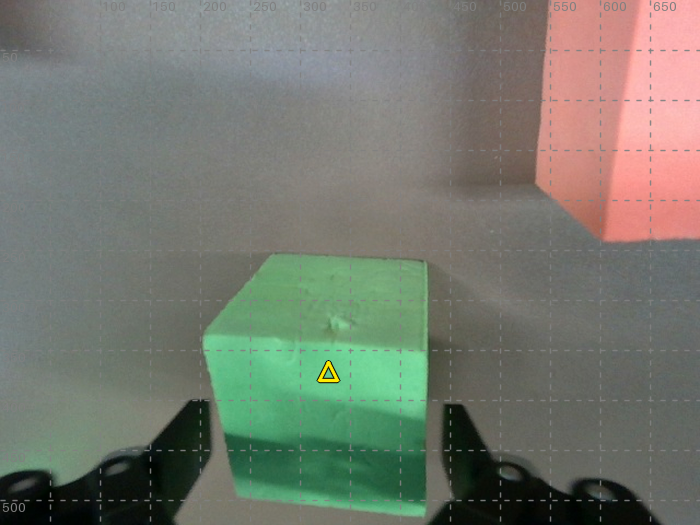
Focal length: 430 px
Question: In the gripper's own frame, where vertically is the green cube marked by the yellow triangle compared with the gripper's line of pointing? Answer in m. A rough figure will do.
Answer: Around 0.04 m up, I think.

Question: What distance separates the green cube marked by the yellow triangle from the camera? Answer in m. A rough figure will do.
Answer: Looks like 0.11 m.

